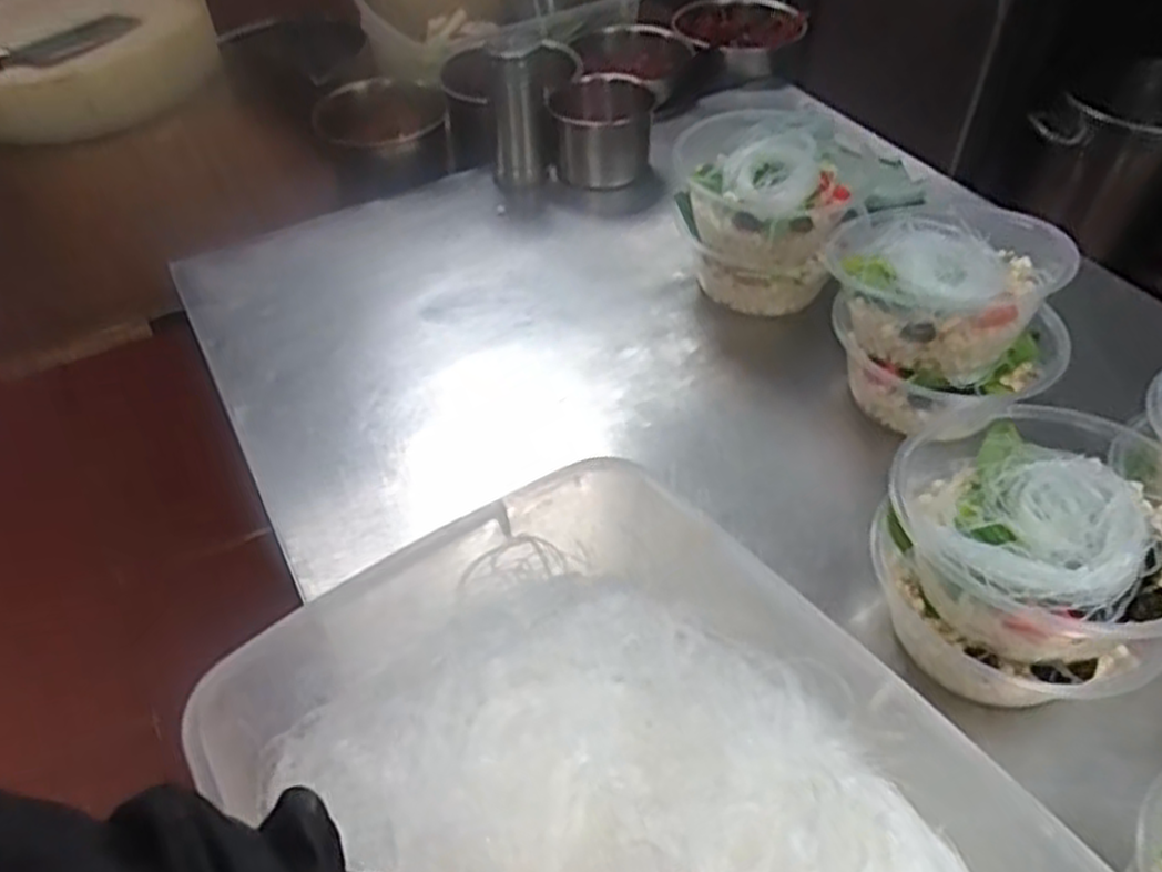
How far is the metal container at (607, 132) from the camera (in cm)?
98.2
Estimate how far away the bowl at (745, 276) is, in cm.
78.5
